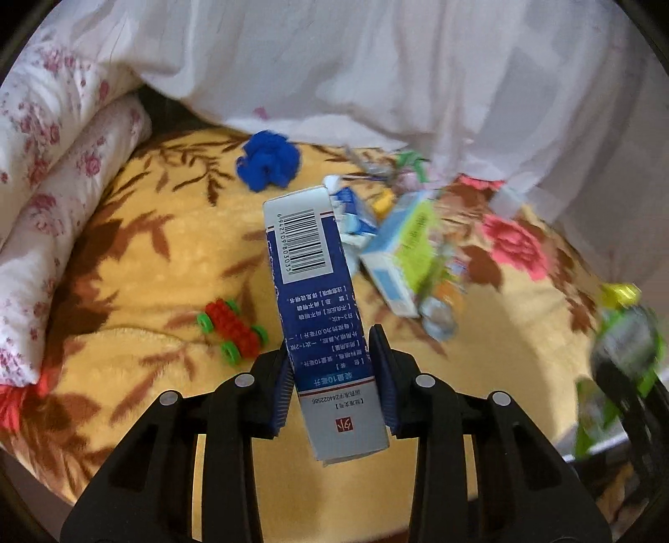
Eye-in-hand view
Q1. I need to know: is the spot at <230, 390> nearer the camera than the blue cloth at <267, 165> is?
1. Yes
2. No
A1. 1

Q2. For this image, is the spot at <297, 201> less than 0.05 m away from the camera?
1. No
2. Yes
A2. 1

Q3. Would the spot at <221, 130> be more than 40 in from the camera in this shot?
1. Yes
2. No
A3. 2

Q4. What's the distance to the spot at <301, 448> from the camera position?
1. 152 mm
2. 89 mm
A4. 1

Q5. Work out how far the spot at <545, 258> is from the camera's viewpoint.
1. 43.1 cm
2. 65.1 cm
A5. 1

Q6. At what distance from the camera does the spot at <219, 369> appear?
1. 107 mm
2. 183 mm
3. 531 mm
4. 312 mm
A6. 2

